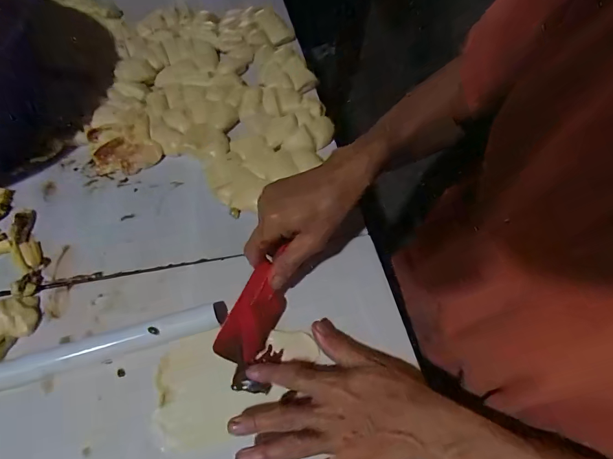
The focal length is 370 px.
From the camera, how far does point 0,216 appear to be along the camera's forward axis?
420 mm

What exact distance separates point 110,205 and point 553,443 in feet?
1.660

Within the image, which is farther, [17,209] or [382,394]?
[17,209]

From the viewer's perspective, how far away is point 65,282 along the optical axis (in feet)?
1.286

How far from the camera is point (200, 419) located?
329mm

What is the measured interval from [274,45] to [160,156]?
0.999ft

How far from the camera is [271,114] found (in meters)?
0.539

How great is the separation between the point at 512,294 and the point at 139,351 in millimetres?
362

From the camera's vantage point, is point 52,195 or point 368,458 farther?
point 52,195

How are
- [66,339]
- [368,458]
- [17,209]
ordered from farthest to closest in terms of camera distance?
[17,209]
[66,339]
[368,458]

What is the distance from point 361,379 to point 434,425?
0.207 feet

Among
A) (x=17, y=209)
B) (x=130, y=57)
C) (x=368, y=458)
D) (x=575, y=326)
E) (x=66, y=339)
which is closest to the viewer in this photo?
(x=368, y=458)

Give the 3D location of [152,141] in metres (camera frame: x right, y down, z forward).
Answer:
(-0.213, -0.122, 0.490)

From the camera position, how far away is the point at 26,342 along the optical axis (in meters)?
0.355

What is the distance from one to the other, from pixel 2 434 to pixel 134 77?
0.489 m

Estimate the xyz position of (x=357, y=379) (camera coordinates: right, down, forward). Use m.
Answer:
(0.043, 0.129, 0.319)

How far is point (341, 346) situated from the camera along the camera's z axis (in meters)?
0.341

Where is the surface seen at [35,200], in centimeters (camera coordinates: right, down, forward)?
(-34.5, -3.8, 44.5)

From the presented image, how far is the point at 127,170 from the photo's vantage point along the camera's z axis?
18.58 inches

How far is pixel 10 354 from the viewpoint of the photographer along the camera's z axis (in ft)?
1.136

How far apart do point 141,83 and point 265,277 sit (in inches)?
15.58

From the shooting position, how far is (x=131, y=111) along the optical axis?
0.503 meters

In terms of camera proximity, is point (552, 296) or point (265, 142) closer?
point (552, 296)
